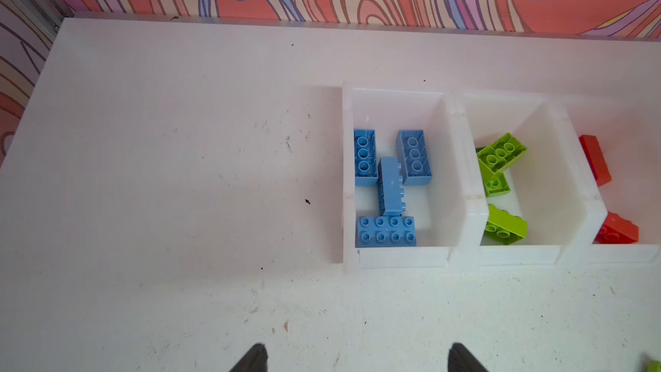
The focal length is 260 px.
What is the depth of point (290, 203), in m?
0.302
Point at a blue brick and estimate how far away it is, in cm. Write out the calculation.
Location: (413, 157)
Opposite edges: (407, 130), (418, 185)
Apparent size = √((418 - 407)² + (185 - 130)²) = 56 px
Physical size ≈ 6.9 cm
Depth = focal length · physical size / apparent size = 260 · 6.9 / 56 = 32.0 cm
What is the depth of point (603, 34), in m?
0.515
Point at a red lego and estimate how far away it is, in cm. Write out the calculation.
Location: (589, 142)
Opposite edges: (586, 134), (606, 183)
Apparent size = √((606 - 586)² + (183 - 134)²) = 53 px
Physical size ≈ 6.6 cm
Depth = focal length · physical size / apparent size = 260 · 6.6 / 53 = 32.4 cm
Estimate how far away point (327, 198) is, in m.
0.309
